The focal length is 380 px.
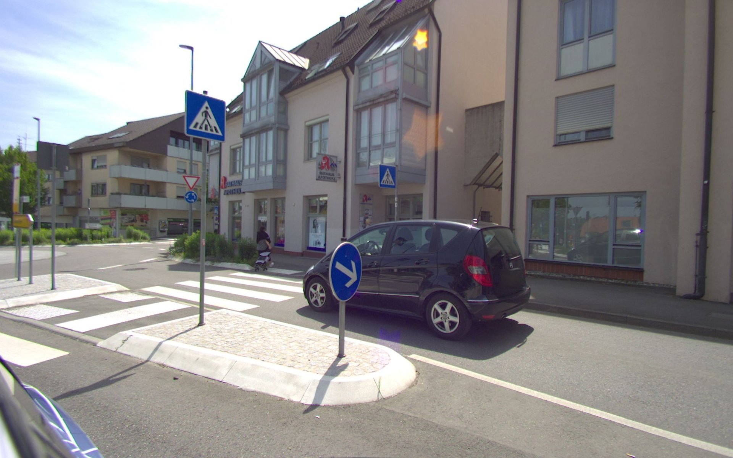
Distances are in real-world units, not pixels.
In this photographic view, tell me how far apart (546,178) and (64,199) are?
1916 inches

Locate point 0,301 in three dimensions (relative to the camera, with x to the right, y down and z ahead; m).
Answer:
(-7.00, 1.40, 7.40)

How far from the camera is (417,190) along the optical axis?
14.6 metres

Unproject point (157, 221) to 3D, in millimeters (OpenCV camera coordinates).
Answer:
(-22203, -641, 41507)

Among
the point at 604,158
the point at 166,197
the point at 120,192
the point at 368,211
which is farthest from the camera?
the point at 166,197

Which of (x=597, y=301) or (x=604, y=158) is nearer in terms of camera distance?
(x=597, y=301)

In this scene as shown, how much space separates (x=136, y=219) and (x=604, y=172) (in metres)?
43.2

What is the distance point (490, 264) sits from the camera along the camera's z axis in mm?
4724

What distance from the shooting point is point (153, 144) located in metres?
39.3

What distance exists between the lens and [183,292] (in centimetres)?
901

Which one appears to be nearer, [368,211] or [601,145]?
[601,145]

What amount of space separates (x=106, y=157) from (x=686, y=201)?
150ft

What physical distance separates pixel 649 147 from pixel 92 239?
38.7 meters

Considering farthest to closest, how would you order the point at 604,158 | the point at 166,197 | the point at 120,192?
the point at 166,197, the point at 120,192, the point at 604,158

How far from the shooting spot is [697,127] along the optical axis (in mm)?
8587

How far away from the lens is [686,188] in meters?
7.36

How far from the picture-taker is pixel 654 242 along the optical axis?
30.0 ft

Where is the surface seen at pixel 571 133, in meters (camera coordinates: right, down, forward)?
(6.08, -2.65, 10.99)

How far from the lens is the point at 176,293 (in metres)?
8.74

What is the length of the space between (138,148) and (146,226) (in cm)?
843

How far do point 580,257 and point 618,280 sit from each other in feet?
3.52

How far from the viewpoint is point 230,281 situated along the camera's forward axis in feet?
35.3

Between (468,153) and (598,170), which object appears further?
(468,153)
